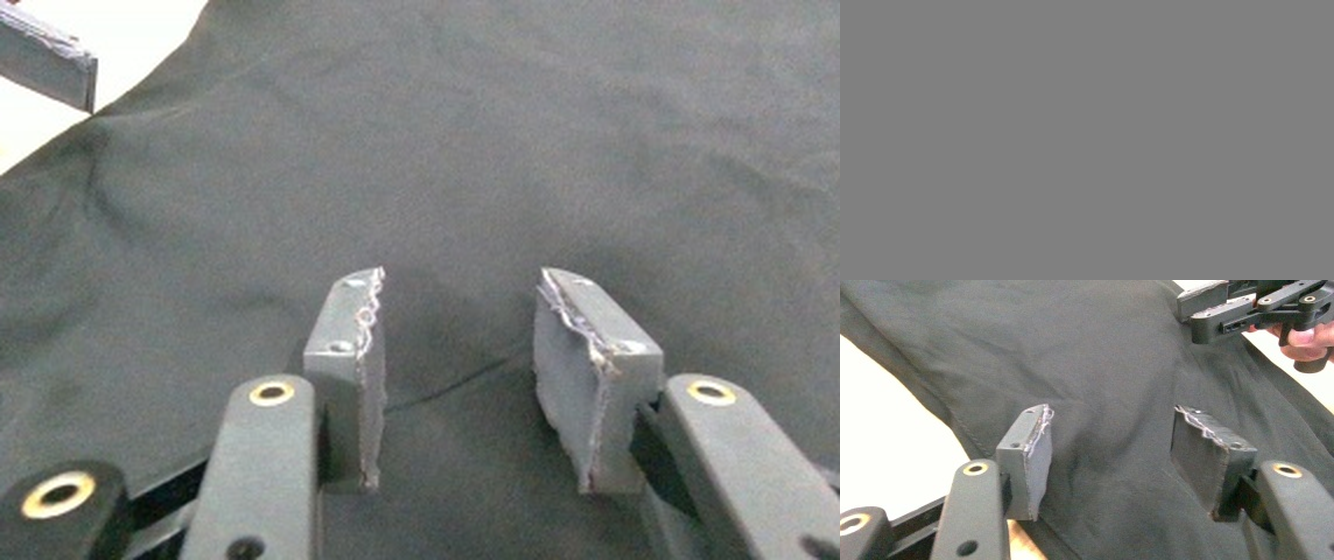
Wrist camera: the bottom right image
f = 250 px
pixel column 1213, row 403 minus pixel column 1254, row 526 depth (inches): 6.8
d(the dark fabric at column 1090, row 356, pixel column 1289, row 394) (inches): 9.2
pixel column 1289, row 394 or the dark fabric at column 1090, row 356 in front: dark fabric at column 1090, row 356
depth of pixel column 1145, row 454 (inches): 7.4
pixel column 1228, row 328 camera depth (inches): 7.6
